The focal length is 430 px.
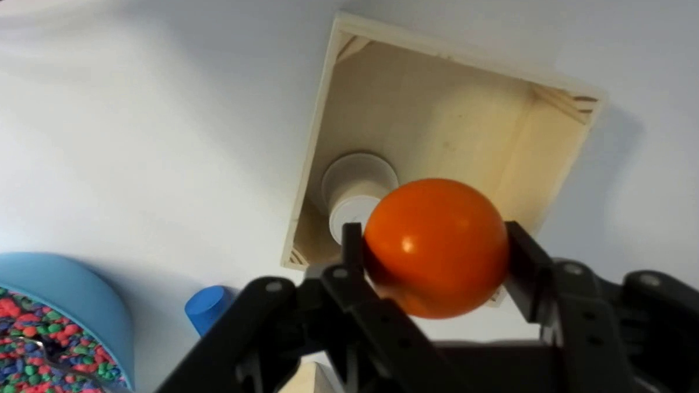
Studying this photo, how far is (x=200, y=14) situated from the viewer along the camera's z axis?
0.759 ft

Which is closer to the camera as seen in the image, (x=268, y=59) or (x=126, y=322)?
(x=268, y=59)

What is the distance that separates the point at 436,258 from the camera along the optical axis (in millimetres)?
133

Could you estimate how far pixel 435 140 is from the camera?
0.860 feet

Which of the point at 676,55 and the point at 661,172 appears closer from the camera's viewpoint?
the point at 676,55

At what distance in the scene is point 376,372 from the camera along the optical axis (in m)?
0.09

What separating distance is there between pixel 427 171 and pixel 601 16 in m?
0.13

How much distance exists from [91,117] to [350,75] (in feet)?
0.51

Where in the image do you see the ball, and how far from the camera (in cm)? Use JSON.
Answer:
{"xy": [436, 248], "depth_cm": 13.3}

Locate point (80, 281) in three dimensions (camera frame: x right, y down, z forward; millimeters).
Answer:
(-177, 56, 283)

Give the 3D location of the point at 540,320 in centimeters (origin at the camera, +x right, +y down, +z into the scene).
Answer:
(5.9, 3.9, 13.2)

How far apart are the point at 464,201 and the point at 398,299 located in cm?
3.9

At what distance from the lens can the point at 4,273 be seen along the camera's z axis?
255 millimetres

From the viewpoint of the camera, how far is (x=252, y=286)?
0.12 m

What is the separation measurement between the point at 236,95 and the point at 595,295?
0.21 m

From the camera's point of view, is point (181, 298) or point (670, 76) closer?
point (670, 76)

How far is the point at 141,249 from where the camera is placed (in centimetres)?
30.2

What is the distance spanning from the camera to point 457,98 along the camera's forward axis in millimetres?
252
